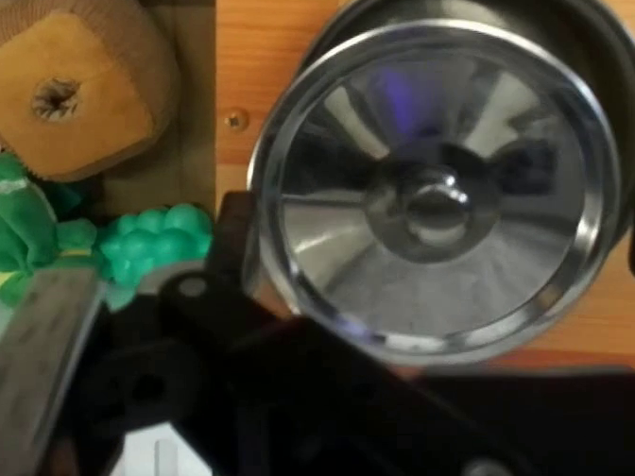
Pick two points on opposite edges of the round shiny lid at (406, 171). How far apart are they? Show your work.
Real size ≈ 9.7 cm
Opposite edges: (281, 98), (590, 279)
Size in pixels = √((590 - 281)² + (279 - 98)²) = 358 px
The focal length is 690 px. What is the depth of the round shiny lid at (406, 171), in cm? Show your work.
Depth = focal length · real size / size in pixels = 690 · 9.7 / 358 = 18.7 cm
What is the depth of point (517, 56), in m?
0.174
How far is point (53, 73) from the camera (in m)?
0.246
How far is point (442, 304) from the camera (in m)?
0.194
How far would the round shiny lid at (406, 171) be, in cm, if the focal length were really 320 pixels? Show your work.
Depth = focal length · real size / size in pixels = 320 · 9.7 / 358 = 8.7 cm
